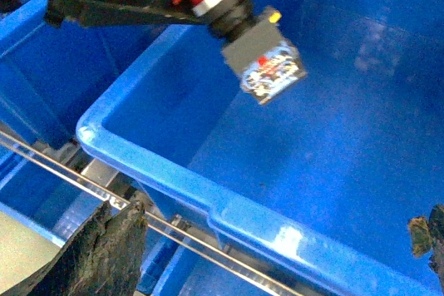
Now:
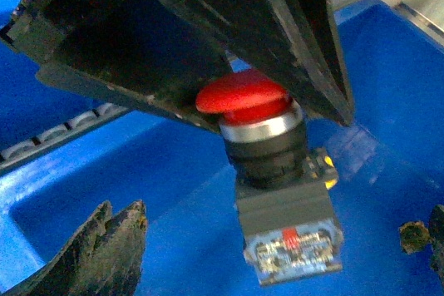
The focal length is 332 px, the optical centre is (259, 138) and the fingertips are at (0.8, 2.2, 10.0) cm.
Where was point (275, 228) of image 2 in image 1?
[252, 60]
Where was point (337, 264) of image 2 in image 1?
[303, 72]
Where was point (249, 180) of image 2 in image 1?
[225, 37]
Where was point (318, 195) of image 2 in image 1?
[268, 28]
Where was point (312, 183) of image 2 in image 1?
[261, 22]
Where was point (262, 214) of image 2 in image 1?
[239, 54]
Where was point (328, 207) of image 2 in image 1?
[277, 34]
